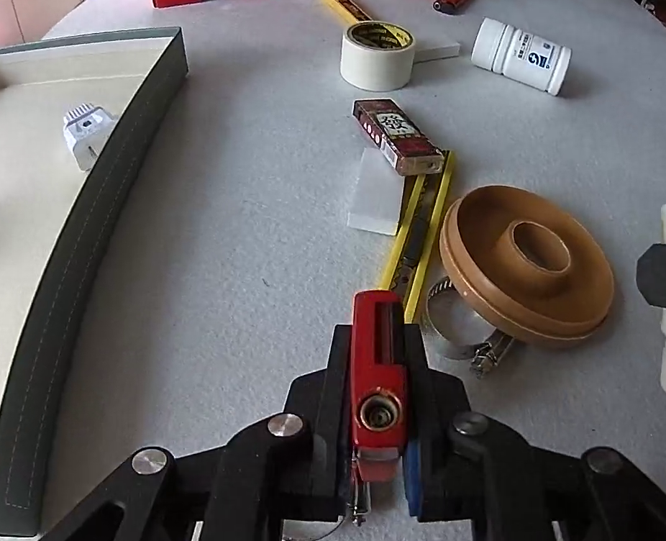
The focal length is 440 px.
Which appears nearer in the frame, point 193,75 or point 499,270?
point 499,270

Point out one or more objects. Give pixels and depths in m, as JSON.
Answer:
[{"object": "red lighter", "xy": [377, 370], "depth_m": 0.083}, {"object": "tray", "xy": [90, 198], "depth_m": 0.171}]

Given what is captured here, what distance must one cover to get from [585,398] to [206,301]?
6.47 inches

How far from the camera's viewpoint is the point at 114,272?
7.30 inches

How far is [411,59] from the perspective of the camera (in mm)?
254

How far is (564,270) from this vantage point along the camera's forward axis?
16.4 cm

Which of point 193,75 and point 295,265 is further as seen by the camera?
point 193,75

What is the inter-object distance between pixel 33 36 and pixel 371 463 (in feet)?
5.520

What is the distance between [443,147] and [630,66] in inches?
10.88

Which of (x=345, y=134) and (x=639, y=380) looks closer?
(x=639, y=380)

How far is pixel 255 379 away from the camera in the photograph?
163 millimetres

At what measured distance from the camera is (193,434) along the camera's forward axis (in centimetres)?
15.0

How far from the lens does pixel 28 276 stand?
17.5cm

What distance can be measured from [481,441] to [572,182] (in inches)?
8.22

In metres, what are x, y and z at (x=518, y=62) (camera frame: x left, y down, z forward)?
(-0.128, -0.143, 0.263)

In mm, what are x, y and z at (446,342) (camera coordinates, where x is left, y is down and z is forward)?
(-44, 29, 168)

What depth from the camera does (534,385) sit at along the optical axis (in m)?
0.163

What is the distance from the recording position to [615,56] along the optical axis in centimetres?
33.5
